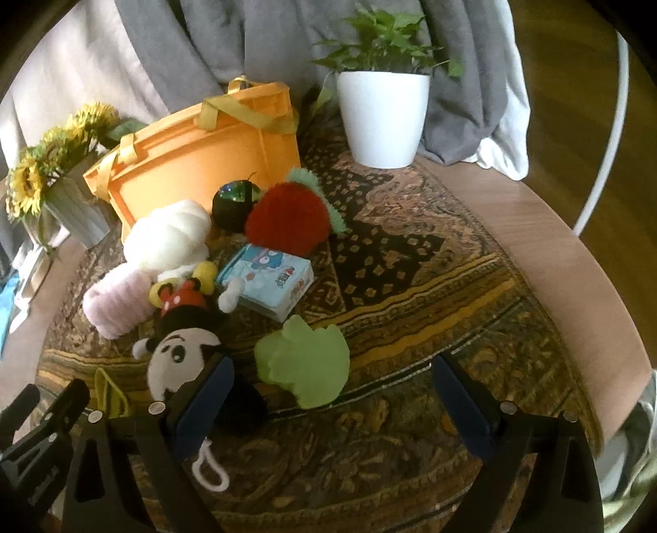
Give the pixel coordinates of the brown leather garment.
not in this picture

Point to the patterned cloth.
411,254

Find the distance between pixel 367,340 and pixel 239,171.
about 24.6cm

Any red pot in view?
no

